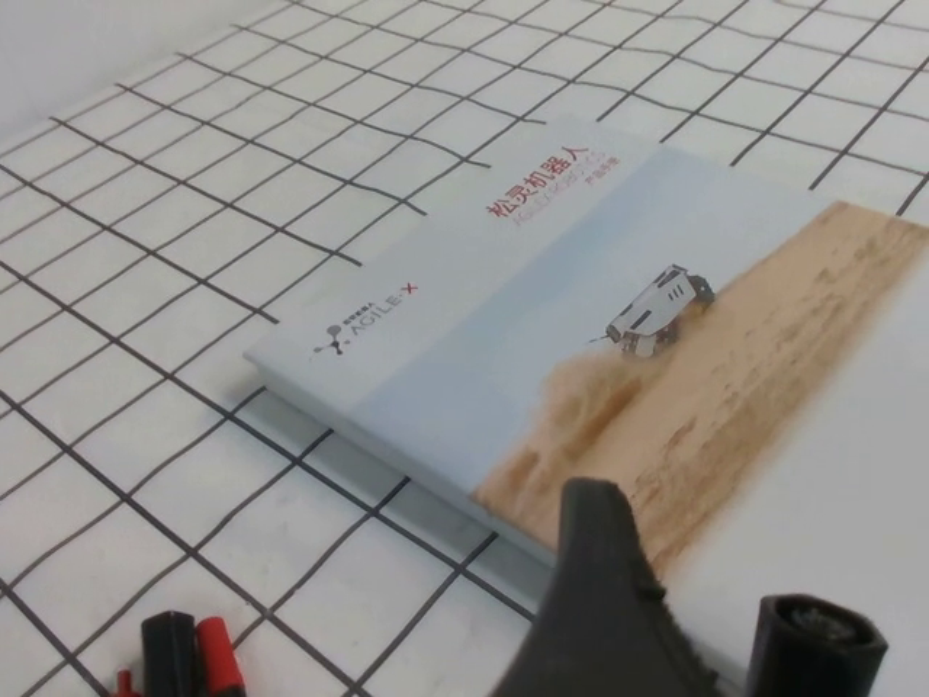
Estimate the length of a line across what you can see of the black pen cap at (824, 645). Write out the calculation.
True size ≈ 1.8 cm
Opposite edges: (754, 645), (887, 645)
Size in pixels = 887 − 754 = 133 px
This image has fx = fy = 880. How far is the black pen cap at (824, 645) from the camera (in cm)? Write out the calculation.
Depth = focal length × true size ÷ size in pixels = 880 × 1.8 ÷ 133 = 11.9 cm
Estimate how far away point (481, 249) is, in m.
0.370
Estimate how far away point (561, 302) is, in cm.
34.0
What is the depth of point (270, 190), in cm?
45.3
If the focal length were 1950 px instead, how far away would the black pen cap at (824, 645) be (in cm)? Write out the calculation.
Depth = focal length × true size ÷ size in pixels = 1950 × 1.8 ÷ 133 = 26.4 cm
